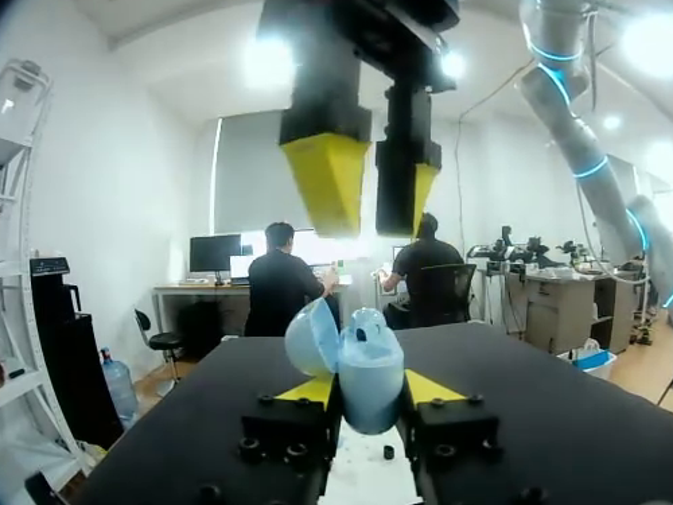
which is deeper the surface at (279, 162) or the earbud case @ (365, 354)
A. the earbud case @ (365, 354) B. the surface at (279, 162)
=> B.
does the camera sit more than 0.089 m from the surface at (551, 435)
A. No B. Yes
=> B.
Depth reading at the surface at (592, 397)?
A. 0.31 m B. 0.62 m C. 0.22 m D. 0.44 m
=> C.
